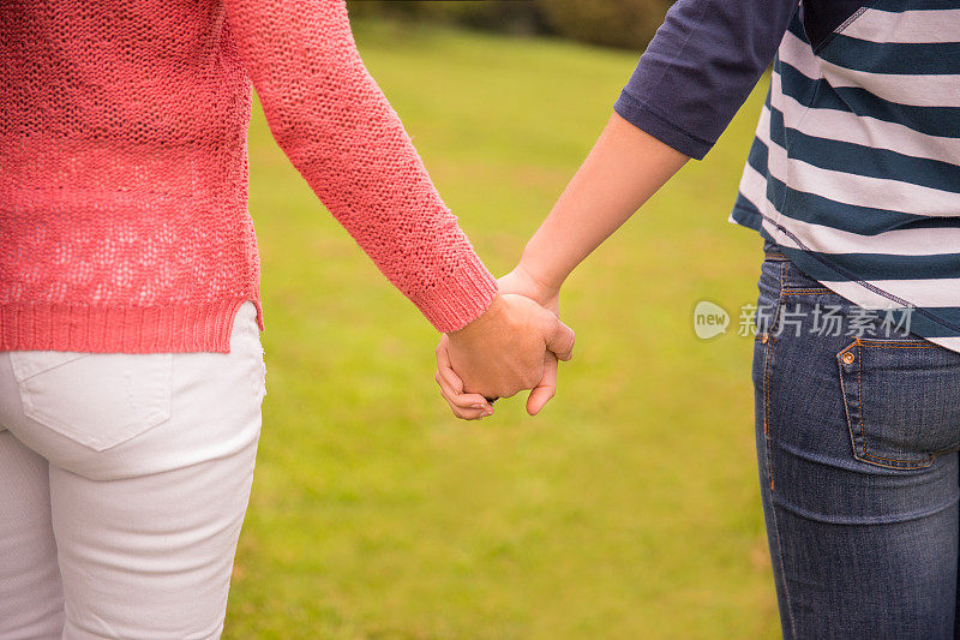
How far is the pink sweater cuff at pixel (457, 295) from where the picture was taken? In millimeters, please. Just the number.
1327
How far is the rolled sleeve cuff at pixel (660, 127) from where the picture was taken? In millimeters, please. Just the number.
1365
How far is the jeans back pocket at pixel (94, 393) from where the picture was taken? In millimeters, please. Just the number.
1203
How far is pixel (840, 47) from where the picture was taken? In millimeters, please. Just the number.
1309
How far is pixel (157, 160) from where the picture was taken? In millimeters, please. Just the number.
1225
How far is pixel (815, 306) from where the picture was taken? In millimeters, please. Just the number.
1376
